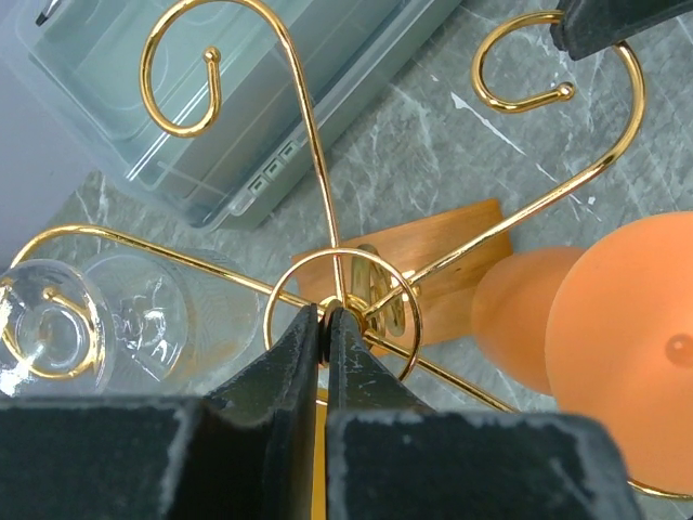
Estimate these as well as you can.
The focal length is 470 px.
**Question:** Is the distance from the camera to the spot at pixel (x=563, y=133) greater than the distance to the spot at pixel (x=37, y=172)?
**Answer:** No.

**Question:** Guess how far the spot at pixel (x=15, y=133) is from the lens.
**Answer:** ~19.3 in.

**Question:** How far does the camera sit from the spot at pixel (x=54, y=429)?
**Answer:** ~1.3 in.

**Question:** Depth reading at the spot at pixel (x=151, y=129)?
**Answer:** ~12.7 in.

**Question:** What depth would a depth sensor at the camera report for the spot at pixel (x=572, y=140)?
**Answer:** ~17.9 in.

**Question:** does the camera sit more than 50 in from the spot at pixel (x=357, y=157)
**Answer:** No.

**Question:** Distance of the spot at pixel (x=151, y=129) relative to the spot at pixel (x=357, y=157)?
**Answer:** ~9.3 in.

